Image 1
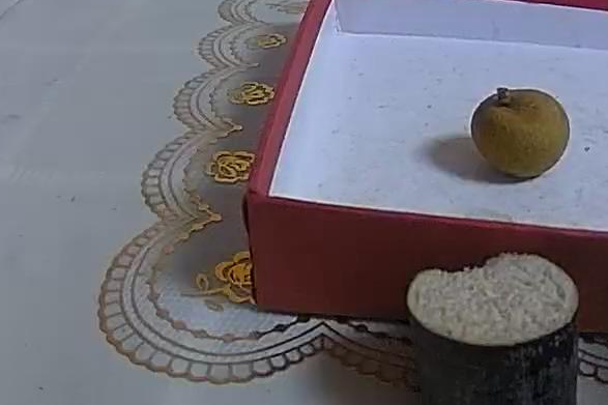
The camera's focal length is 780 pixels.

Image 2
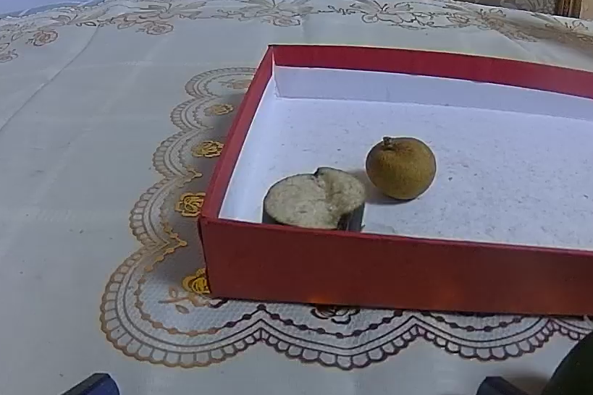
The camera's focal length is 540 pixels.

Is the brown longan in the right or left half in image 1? right
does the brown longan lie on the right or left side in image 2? right
